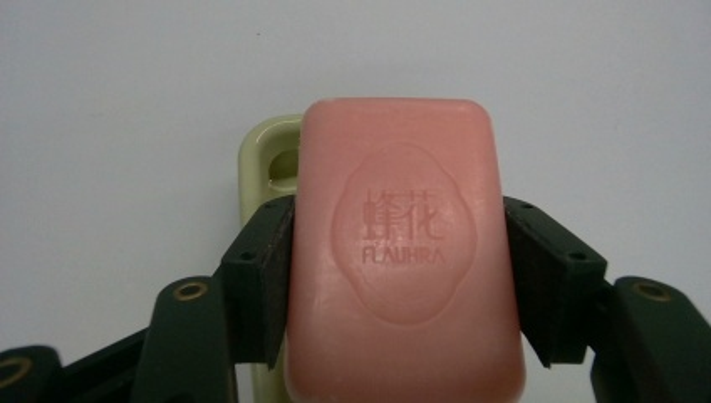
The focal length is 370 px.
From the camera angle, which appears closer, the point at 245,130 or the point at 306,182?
the point at 306,182

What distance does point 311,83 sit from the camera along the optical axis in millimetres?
201

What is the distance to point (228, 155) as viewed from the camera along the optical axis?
179mm

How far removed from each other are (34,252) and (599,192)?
261mm

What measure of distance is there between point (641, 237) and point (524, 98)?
0.092 metres

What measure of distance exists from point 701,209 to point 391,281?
196 millimetres

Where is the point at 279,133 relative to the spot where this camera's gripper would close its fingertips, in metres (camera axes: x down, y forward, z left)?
(-0.035, 0.034, 0.041)

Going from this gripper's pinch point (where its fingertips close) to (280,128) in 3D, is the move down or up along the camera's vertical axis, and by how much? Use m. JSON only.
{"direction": "up", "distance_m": 0.037}

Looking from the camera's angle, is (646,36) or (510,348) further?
(646,36)

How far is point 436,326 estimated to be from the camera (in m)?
0.075

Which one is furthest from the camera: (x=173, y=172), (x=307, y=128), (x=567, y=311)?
(x=173, y=172)

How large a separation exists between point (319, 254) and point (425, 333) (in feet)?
0.090

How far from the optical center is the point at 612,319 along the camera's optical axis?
2.51 inches

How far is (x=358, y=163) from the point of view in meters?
0.086

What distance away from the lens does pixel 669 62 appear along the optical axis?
22.5cm

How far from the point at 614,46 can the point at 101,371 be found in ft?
0.969

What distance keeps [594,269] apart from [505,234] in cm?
2.0

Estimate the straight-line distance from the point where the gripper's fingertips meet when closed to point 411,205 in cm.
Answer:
3.2

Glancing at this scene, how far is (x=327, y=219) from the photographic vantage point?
82 millimetres

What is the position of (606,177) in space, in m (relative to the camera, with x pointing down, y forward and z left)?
(-0.013, 0.186, -0.129)

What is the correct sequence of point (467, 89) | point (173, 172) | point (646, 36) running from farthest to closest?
1. point (646, 36)
2. point (467, 89)
3. point (173, 172)

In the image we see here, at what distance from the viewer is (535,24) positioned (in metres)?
0.233

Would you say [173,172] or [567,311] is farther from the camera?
[173,172]

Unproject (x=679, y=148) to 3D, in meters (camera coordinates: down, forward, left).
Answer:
(-0.029, 0.197, -0.177)

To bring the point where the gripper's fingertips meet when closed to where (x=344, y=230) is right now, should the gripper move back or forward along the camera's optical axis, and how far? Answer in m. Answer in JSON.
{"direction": "back", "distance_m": 0.032}

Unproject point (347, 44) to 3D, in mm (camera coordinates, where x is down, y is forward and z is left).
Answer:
(-93, 216, 5)

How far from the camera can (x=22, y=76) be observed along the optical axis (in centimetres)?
19.1
